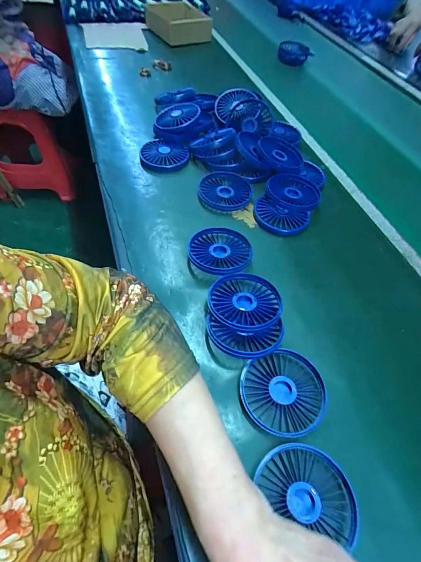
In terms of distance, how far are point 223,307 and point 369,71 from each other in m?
1.126

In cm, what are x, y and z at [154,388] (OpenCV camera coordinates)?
(-4.5, 8.6, 24.2)

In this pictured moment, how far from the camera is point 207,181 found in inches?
20.23

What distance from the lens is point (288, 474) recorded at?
27.9cm

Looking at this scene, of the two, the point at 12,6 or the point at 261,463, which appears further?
the point at 12,6

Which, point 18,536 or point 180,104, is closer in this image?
point 18,536

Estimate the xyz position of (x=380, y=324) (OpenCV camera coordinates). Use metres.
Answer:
(0.222, 0.057, 0.394)

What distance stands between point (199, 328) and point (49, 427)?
18.7cm

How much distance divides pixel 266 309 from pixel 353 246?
0.668ft

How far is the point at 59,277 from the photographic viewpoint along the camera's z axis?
0.755 ft

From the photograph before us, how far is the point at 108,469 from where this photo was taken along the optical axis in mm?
302

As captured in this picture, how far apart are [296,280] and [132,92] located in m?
0.558

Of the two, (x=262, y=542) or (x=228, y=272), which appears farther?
(x=228, y=272)

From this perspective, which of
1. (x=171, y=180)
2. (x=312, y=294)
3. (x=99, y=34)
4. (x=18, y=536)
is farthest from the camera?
(x=99, y=34)

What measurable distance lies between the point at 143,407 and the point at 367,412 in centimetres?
25.0

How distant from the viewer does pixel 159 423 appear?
9.32 inches

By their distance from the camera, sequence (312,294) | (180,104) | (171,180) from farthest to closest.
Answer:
1. (180,104)
2. (171,180)
3. (312,294)

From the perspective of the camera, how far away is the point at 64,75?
1.025 metres

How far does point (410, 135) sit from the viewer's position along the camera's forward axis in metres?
1.115

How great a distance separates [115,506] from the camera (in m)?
0.285

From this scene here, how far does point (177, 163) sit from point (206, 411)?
1.415 ft

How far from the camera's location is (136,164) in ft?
1.715

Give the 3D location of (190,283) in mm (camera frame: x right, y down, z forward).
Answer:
(-27, 3, 397)
